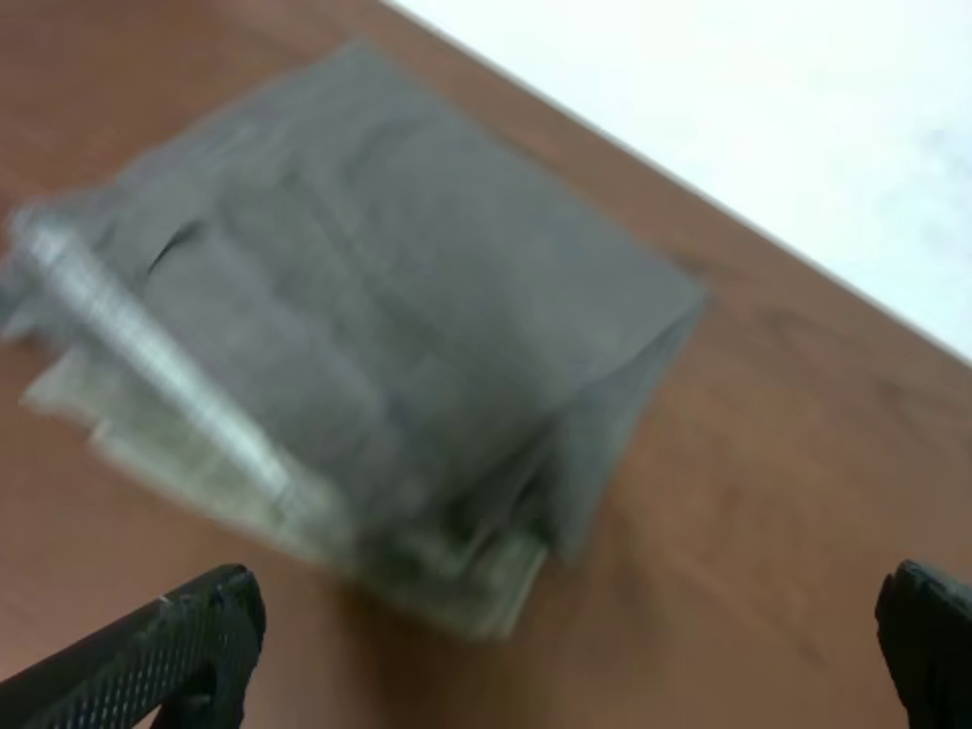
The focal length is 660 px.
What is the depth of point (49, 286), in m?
0.291
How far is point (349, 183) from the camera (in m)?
0.363
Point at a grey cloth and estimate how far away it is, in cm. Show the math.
Pixel: (377, 310)
Edges: (142, 157), (599, 499)
Size in the image = √((599 − 142)² + (499 − 157)²) = 571 px
Real size ≈ 28.8 cm
Depth = focal length × real size ÷ size in the image = 660 × 28.8 ÷ 571 = 33.3 cm
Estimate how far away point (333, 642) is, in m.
0.299
